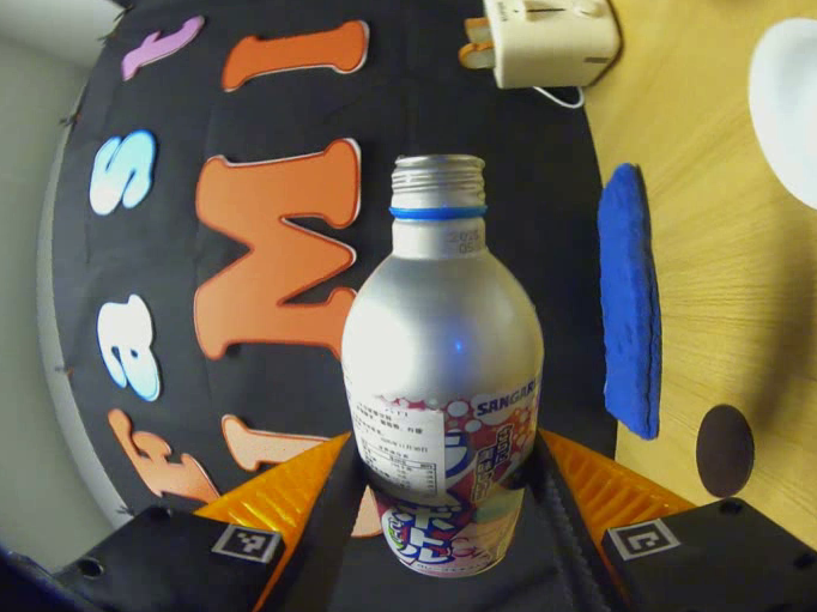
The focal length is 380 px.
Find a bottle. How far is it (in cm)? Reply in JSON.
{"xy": [441, 329], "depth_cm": 9.4}
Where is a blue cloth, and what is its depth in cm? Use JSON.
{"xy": [627, 272], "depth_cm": 43.7}
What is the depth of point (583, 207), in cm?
56.3
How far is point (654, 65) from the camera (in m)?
0.288
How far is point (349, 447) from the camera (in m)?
0.122
